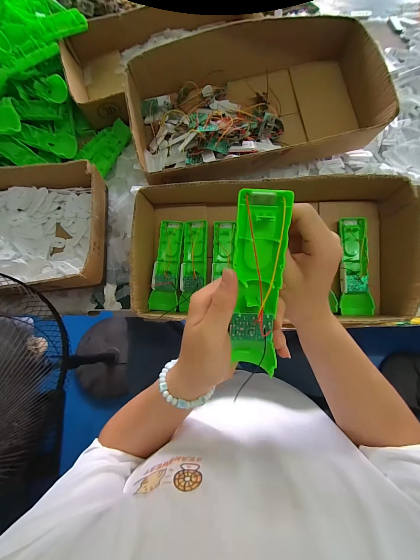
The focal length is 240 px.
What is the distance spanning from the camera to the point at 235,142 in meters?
0.410

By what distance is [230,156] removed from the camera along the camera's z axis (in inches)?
15.57

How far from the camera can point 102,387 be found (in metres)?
1.064

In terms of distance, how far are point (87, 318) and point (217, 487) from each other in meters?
1.159

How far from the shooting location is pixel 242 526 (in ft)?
0.557

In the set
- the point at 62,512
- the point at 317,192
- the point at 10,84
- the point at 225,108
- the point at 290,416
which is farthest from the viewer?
the point at 10,84

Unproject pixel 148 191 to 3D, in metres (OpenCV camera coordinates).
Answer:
(-0.100, -0.144, 0.395)

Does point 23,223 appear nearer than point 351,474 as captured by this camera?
No

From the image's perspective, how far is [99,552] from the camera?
0.536 ft

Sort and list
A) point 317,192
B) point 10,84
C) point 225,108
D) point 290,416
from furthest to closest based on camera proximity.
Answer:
1. point 10,84
2. point 225,108
3. point 317,192
4. point 290,416

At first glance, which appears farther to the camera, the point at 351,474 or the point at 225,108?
the point at 225,108

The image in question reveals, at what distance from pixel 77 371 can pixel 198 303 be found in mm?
1186

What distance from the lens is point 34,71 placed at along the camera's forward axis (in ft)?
1.634

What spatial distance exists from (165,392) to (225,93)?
53.6 centimetres

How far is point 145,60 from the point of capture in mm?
434

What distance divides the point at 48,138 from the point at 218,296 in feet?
1.800

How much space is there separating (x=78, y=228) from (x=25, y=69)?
0.343 meters

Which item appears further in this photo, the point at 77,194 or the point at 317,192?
the point at 77,194

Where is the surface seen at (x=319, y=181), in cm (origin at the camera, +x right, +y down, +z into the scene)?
(16.4, -14.8, 36.3)

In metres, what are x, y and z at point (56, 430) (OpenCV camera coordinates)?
(-0.646, 0.633, 1.020)

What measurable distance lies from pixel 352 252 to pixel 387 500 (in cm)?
32.4

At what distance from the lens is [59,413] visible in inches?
41.38

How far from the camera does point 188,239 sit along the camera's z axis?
0.437 m
